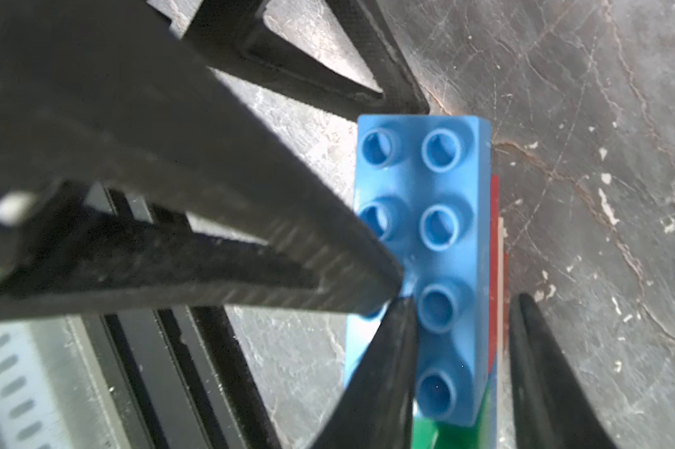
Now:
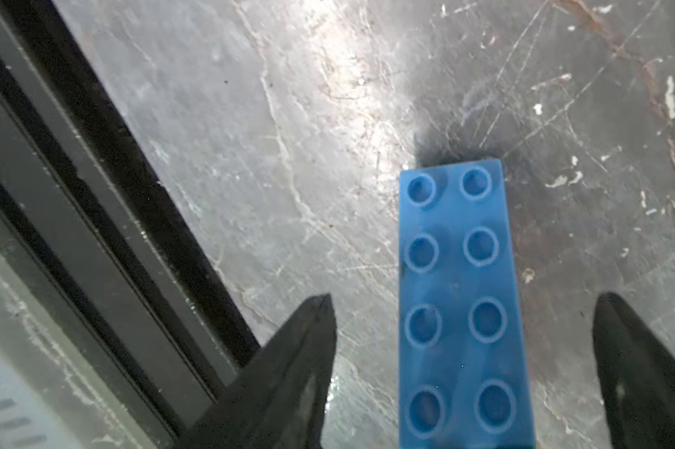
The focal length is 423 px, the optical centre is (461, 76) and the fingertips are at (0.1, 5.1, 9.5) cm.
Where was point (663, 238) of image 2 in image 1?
[649, 346]
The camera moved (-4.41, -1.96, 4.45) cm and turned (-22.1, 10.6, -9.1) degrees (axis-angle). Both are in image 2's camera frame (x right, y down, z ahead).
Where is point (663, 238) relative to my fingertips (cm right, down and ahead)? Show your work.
Same point in image 1: (649, 346)
Lens distortion: small
Without the rotation = (649, 346) rotated by (22.1, -10.6, 9.1) degrees = (517, 162)
Disparity in x = 517 − 663 = -146 px
Pixels from centre = 517 − 461 = 56 px
Depth = (focal length × move right − pixels from centre × move ahead) / disparity = (423 × (-4.41) − 56 × 4.45) / (-146) = (-1865.43 − 249.2) / (-146) = -2114.63 / (-146) = 14.5 cm
Right of the camera ≈ 6.9 cm
Down from the camera ≈ 5.2 cm
Offset = (right, down, depth) − fingertips = (6.9, 5.2, 14.5) − (0.1, 5.1, 9.5) = (6.8, 0.1, 5.0) cm
Between the fingers? no
